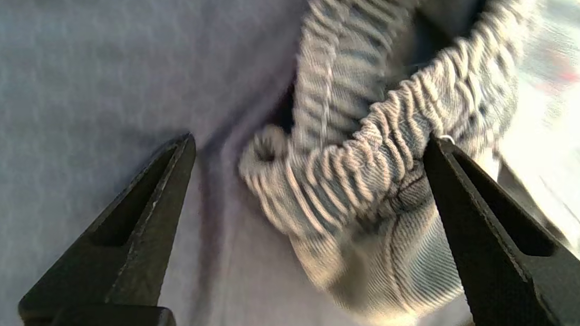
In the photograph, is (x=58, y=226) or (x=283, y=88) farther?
(x=283, y=88)

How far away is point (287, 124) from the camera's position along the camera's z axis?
0.12 metres

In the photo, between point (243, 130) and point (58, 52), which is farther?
point (243, 130)

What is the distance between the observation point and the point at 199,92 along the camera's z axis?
0.10 metres

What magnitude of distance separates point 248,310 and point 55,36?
112 mm

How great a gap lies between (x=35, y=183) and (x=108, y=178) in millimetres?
16

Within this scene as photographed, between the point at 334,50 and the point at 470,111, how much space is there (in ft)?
0.17

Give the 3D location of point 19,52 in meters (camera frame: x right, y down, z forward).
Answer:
(-0.057, -0.023, 0.070)

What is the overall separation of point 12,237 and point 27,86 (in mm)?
36

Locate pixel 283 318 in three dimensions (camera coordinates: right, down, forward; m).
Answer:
(-0.003, 0.068, 0.147)

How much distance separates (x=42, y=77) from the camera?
0.07 m

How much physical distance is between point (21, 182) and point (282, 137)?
71 millimetres

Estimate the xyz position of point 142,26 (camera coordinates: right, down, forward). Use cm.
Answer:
(-3.6, -3.3, 8.1)

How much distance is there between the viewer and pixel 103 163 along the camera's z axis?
0.09 metres

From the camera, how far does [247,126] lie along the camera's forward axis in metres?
0.11

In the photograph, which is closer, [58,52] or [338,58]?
[58,52]

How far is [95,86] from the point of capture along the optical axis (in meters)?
0.08

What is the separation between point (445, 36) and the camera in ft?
0.40

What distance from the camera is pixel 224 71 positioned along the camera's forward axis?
0.10 m

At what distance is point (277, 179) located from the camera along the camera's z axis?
0.364 ft

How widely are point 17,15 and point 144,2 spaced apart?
0.03 meters
